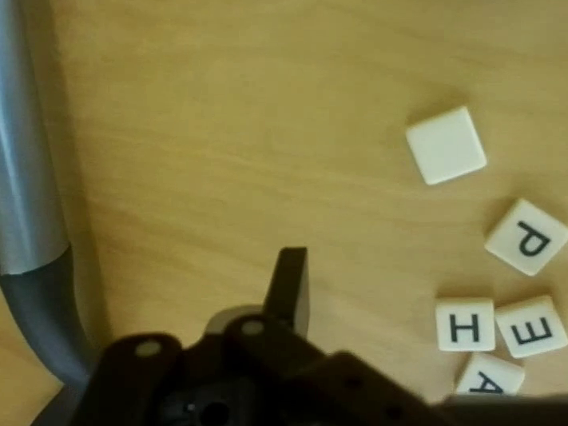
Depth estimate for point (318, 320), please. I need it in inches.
8.1 inches
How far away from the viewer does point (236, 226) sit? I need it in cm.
19.7 centimetres
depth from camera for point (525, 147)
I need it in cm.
15.9 centimetres
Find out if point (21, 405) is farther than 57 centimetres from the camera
No
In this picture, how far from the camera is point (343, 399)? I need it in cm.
8.7 centimetres
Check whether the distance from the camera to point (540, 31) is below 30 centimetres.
Yes
